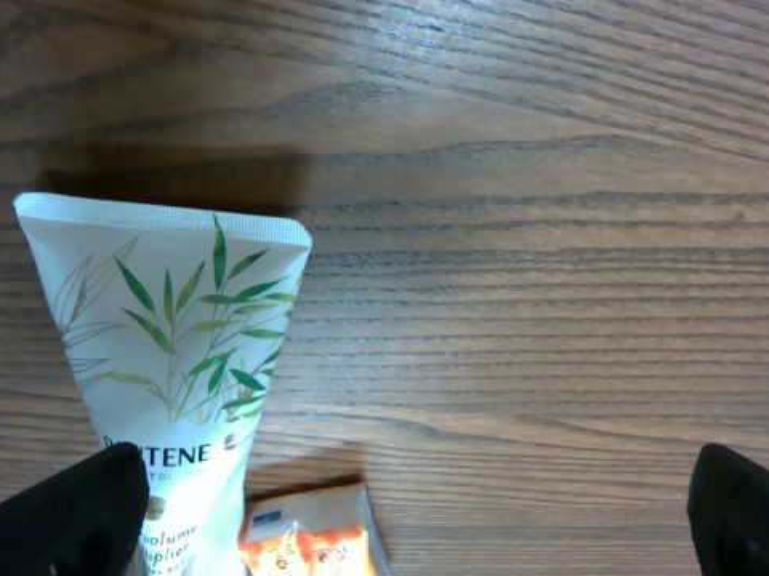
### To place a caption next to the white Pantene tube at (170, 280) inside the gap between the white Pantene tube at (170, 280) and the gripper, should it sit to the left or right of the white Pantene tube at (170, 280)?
Right

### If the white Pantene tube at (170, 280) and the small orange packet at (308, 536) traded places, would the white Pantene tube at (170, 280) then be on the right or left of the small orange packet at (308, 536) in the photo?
Right

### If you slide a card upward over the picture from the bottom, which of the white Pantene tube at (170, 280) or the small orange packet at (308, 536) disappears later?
The white Pantene tube

